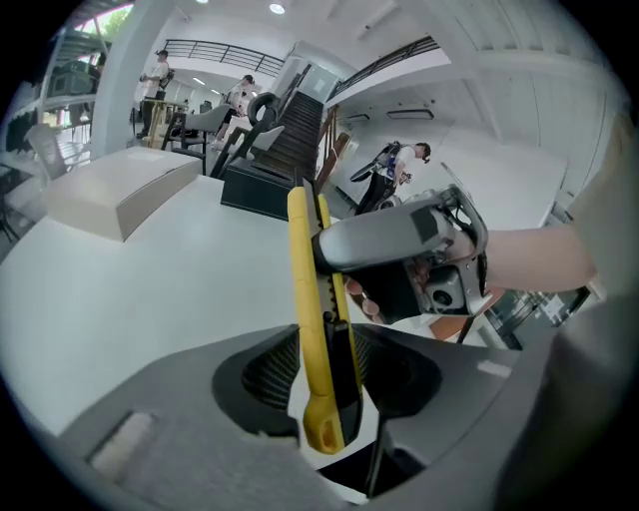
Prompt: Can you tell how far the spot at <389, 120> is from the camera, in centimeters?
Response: 302.5 cm

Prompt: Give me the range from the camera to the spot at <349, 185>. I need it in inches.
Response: 165.6 in

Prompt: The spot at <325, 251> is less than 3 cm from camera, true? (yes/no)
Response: no

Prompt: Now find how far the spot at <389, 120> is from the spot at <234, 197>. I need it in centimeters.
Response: 473.7 cm

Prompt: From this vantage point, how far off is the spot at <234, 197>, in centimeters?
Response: 30.5 cm

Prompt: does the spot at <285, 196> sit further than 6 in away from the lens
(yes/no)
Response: yes

